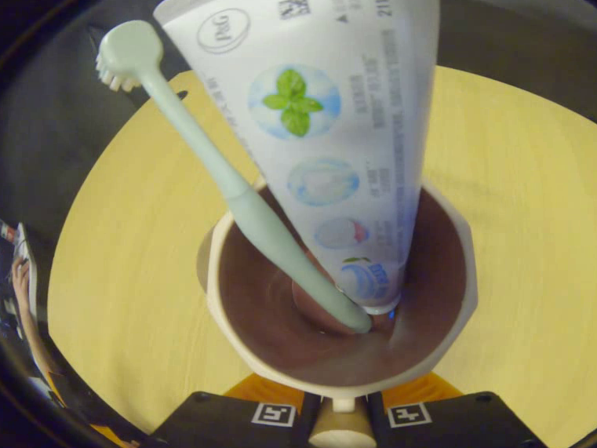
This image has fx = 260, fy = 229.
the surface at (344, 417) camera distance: 2.3 inches
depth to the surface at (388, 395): 2.6 inches
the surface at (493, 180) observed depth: 6.5 inches
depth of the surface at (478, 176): 6.7 inches
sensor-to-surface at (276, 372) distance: 2.4 inches
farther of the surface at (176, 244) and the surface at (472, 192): The surface at (176, 244)
